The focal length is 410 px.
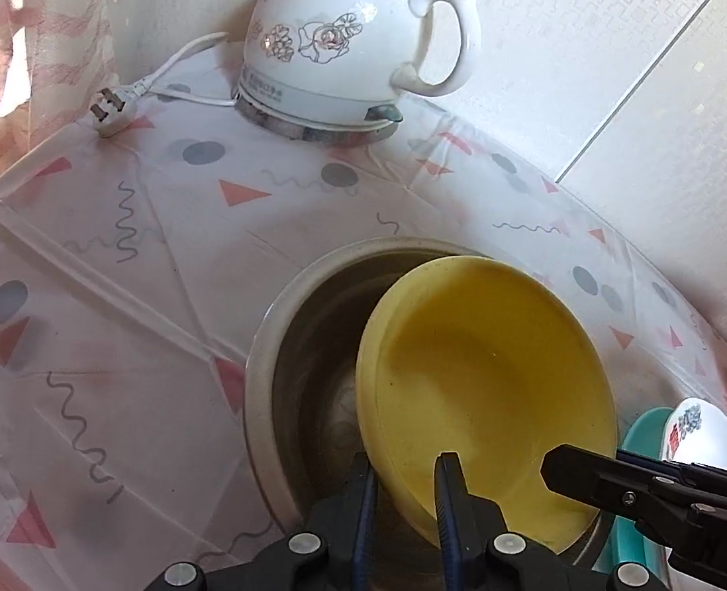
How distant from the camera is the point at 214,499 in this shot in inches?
5.70

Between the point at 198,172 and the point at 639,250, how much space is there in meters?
0.489

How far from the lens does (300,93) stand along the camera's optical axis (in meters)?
0.278

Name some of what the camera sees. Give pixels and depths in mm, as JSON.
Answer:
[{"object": "white kettle", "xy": [341, 28], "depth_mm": 237}, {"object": "steel basin", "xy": [301, 360], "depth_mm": 155}, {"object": "yellow plate", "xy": [493, 386], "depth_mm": 174}]

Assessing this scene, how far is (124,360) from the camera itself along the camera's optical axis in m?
0.167

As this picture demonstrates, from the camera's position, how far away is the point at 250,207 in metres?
0.247

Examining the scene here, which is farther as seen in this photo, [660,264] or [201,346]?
[660,264]

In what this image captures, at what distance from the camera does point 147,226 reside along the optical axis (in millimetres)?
216

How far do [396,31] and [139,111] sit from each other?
20.9 cm

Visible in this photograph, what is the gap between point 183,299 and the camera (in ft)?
0.645

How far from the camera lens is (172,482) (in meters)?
0.144

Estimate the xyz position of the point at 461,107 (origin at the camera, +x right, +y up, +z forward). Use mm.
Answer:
(102, 210, 406)

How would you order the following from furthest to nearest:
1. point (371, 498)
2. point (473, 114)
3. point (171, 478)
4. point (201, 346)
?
point (473, 114) > point (201, 346) > point (171, 478) > point (371, 498)

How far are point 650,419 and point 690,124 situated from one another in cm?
31.6

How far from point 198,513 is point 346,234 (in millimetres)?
181

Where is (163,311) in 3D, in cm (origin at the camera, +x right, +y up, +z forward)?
(-10.2, -0.5, 18.9)

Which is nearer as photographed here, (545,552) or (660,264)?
(545,552)

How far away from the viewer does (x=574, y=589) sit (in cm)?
5.6
